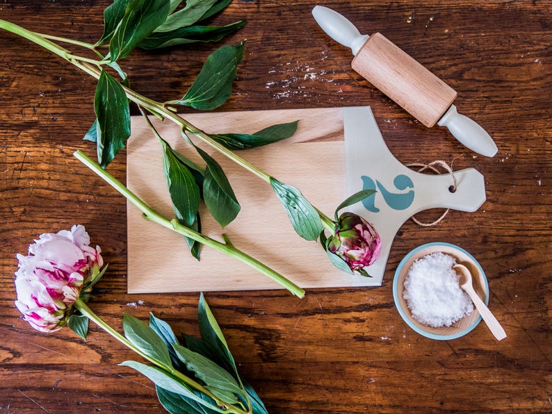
The longest visible dimension of the rolling pin is 24.9 centimetres.
The real width of the green flower stem at (186, 230) is roughly 0.8 centimetres.
The width of the blue rim bowl at (477, 286) is 10.5 centimetres.
The estimated width of the twine loop is 6.1 centimetres.
The rolling pin measures 4.8 centimetres across.
The object referred to as the wooden spoon is roughly 9.4 centimetres long.
The longest visible dimension of the green flower stem at (186, 230) is 29.0 centimetres.
